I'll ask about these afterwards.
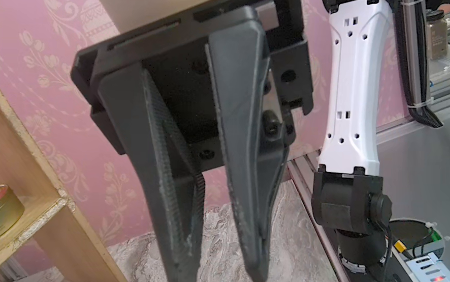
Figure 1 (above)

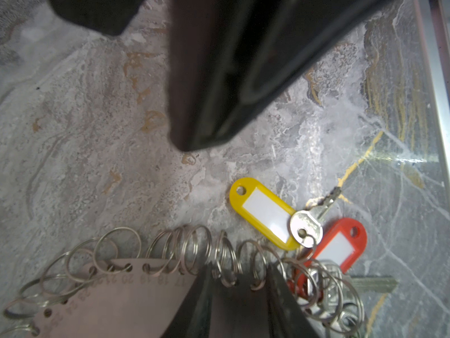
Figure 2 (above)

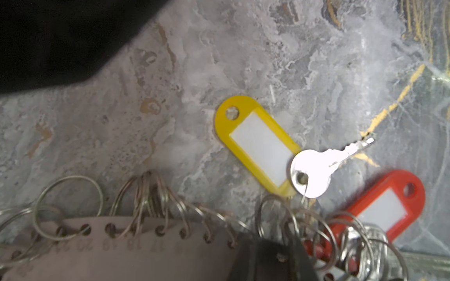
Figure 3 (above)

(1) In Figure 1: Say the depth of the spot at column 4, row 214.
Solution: Close to 47.9 cm.
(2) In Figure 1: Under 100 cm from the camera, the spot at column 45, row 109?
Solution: Yes
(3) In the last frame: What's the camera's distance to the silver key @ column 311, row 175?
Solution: Somewhere near 11.3 cm.
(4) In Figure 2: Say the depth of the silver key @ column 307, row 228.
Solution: Roughly 10.7 cm.
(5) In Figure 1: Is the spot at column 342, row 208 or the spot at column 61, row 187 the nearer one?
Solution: It looks like the spot at column 342, row 208 is nearer.
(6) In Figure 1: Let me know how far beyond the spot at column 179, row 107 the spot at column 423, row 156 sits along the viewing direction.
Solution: Roughly 47.2 cm farther from the camera.
